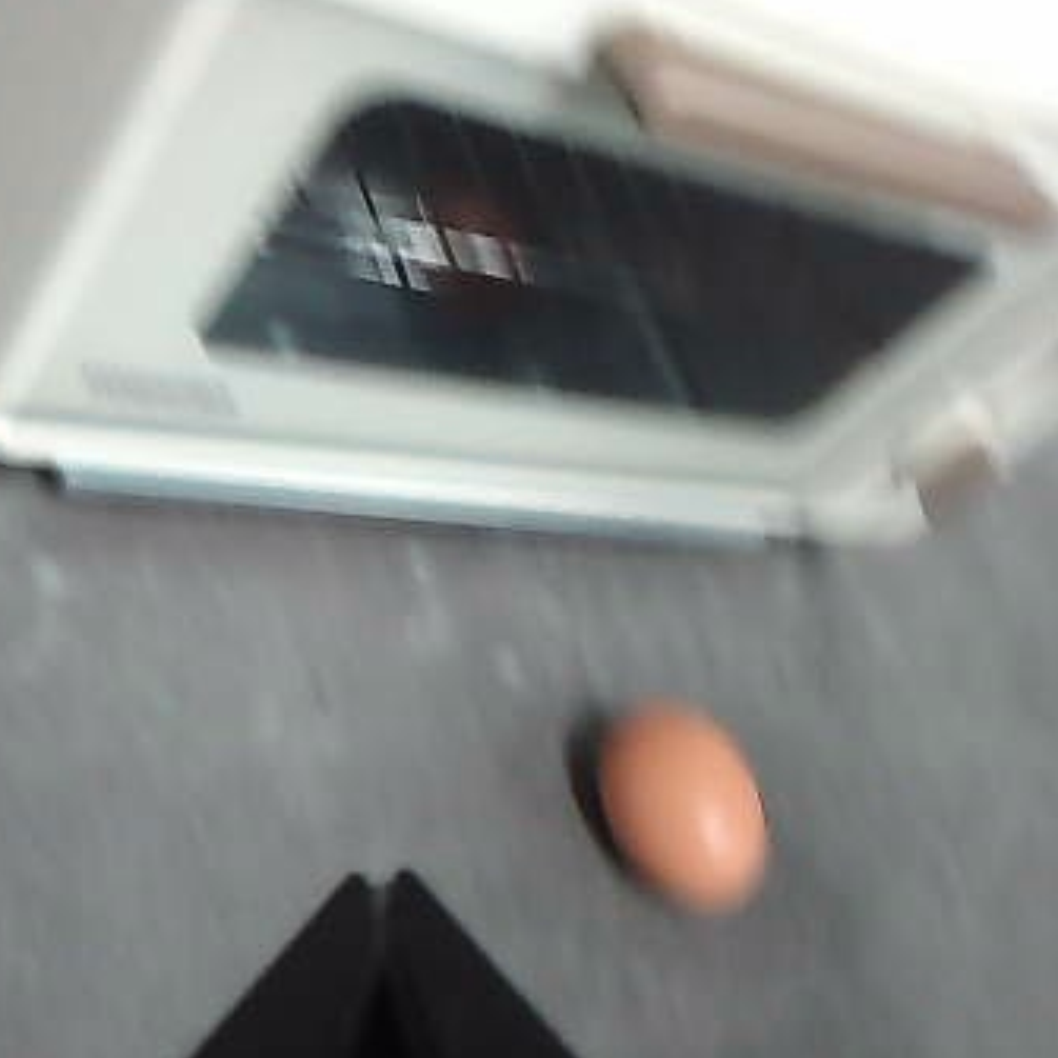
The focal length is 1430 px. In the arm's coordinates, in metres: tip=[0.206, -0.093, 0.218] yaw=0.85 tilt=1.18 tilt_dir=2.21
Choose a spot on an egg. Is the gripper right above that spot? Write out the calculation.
Egg: pixel (683, 806)
Going straight down, the gripper lands: below the image
Offset right in the image ≈ 0.182 m
Offset up in the image ≈ 0.172 m
Image right, in the arm's axes = (cos(yaw), sin(yaw)) = (cos(0.85), sin(0.85)) = (0.660, 0.751)
Image up, in the arm's axes = (-sin(yaw), cos(yaw)) = (-0.751, 0.660)
Move = offset right * image right + offset up * image up = 0.182 * (0.660, 0.751) + 0.172 * (-0.751, 0.660) = (-0.009, 0.250) m
Target = tip + move = (0.206, -0.093) + (-0.009, 0.250) = (0.197, 0.157) m
Distance to move = sqrt((-0.009)^2 + 0.250^2) = 0.250 m
Lined up (within 0.02 m)? 0.250 >= 0.02, so no
